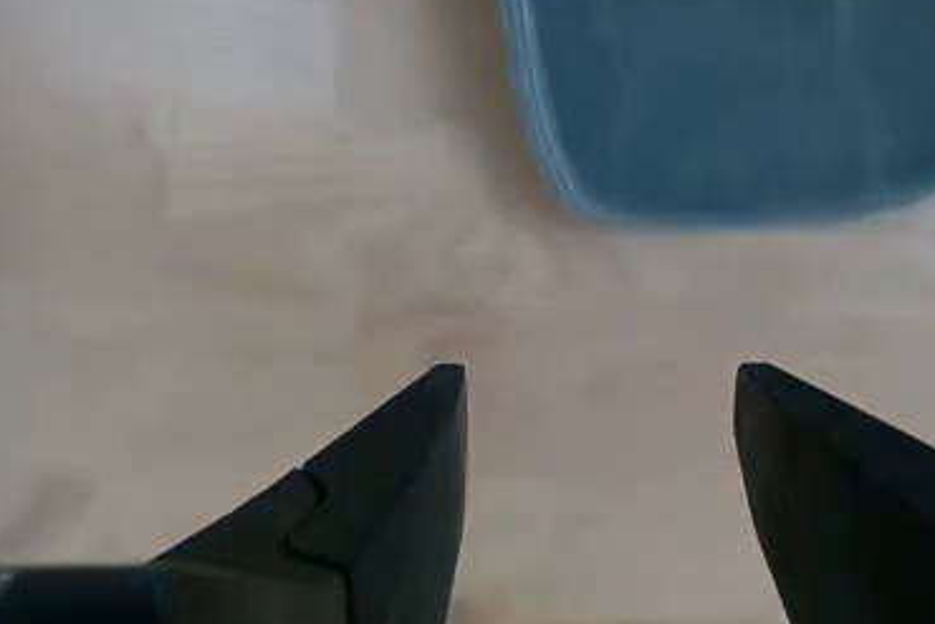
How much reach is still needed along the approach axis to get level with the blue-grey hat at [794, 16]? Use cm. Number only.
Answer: 13.4
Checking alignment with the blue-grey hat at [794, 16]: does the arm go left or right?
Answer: right
